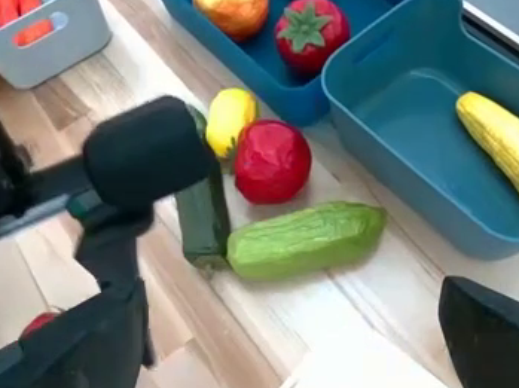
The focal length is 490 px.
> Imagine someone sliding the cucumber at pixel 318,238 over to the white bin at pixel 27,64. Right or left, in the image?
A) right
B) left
B
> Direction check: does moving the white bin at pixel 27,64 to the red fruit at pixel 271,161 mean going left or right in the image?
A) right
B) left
A
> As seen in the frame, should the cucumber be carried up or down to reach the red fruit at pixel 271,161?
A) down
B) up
B
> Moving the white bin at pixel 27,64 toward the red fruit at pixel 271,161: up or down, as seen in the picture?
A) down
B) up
A
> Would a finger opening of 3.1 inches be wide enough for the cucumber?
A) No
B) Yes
B
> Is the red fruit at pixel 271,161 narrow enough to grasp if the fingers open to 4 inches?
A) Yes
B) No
A
